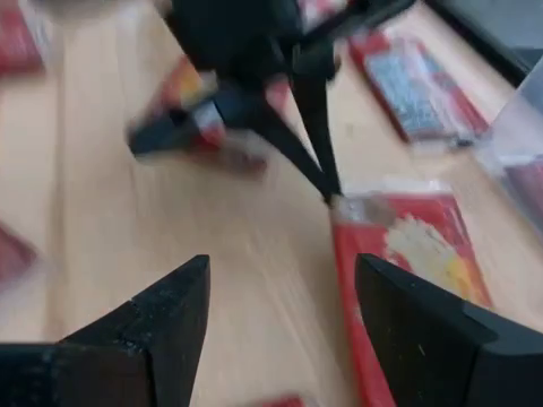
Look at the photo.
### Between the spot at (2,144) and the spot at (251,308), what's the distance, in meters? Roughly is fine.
~0.21 m

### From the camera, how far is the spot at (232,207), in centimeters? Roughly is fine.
Looks like 25 cm.

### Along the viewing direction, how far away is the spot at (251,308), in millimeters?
The spot at (251,308) sits about 213 mm away.

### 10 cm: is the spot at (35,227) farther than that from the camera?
yep

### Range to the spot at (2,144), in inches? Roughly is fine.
It's 10 in away.

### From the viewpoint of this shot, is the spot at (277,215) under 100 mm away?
nope

